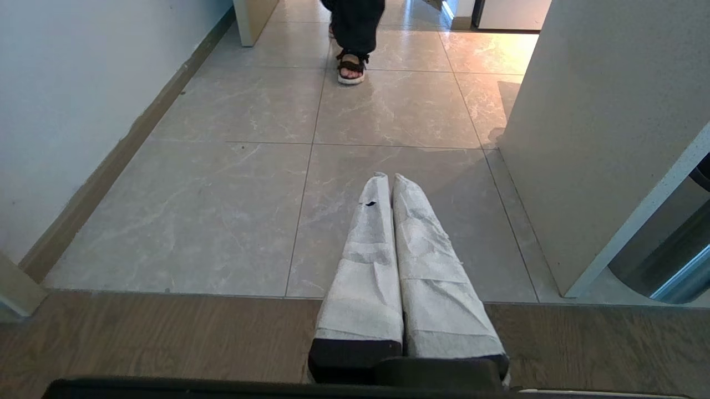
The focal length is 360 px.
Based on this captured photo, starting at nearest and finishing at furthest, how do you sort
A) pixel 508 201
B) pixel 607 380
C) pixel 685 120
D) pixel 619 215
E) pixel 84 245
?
pixel 685 120, pixel 619 215, pixel 607 380, pixel 84 245, pixel 508 201

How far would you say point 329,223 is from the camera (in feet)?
3.359

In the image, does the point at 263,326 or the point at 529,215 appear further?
the point at 529,215

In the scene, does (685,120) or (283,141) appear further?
(283,141)

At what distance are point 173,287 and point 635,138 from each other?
3.346ft

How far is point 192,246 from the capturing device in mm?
949

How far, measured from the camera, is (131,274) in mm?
884

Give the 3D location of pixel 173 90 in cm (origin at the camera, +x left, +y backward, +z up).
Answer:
(73.8, -146.6, 46.5)

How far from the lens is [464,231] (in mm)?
1011

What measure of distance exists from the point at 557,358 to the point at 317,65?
60.27 inches

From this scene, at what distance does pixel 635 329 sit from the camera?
0.813 m

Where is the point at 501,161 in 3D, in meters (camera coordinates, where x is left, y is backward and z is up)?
(-0.508, -1.236, 0.147)

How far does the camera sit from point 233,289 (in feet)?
2.837

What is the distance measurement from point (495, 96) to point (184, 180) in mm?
1284

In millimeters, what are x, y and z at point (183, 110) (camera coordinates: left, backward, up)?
(677, -1426, 375)

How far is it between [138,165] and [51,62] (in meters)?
0.366

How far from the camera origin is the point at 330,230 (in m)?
1.004

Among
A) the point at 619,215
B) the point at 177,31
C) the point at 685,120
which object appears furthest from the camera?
the point at 177,31

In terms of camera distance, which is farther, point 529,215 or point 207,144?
point 207,144

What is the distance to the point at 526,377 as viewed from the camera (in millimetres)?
736

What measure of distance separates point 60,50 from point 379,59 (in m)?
1.285

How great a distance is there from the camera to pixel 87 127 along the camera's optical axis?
1012mm

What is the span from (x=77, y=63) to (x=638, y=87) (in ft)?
4.319
